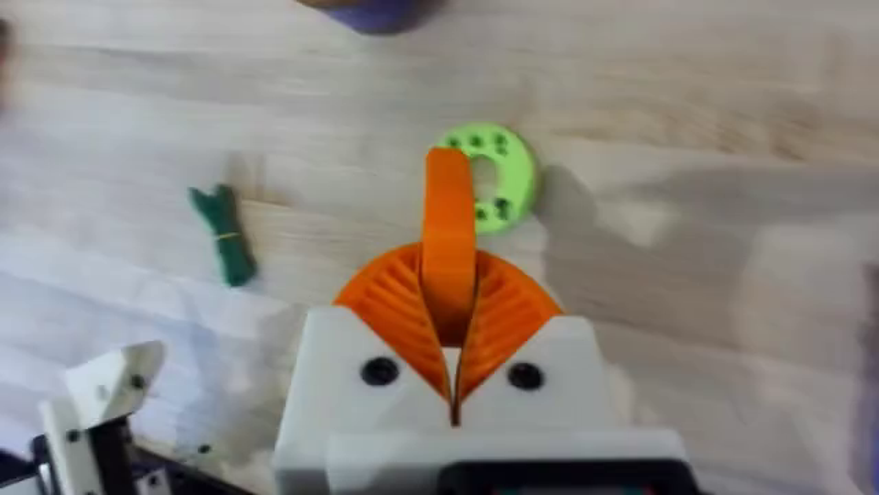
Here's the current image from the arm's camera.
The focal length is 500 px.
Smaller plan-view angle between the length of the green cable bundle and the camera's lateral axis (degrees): 64 degrees
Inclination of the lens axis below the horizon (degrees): 71 degrees
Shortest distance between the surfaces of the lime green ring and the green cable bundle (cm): 21.7 cm
